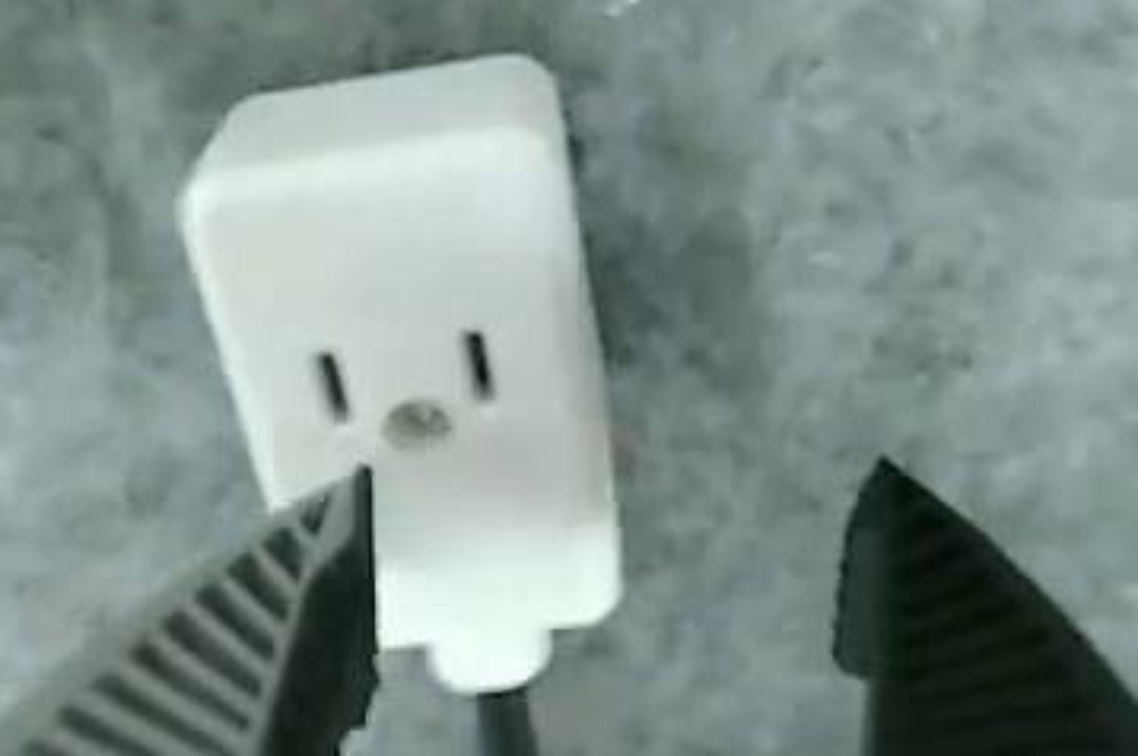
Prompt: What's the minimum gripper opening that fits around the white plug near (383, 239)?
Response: 3.1cm

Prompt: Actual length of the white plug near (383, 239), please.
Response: 5.7cm

